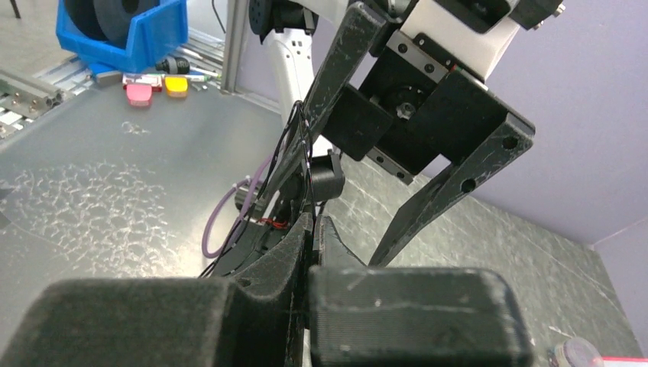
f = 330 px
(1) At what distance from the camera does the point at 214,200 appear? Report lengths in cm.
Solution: About 56.0 centimetres.
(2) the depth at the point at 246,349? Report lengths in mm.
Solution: About 41 millimetres.
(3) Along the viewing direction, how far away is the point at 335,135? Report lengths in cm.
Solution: About 23.8 centimetres.
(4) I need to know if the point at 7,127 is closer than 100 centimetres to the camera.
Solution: Yes.
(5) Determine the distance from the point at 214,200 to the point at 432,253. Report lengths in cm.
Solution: About 42.0 centimetres.
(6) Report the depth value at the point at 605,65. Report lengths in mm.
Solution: About 585 millimetres.
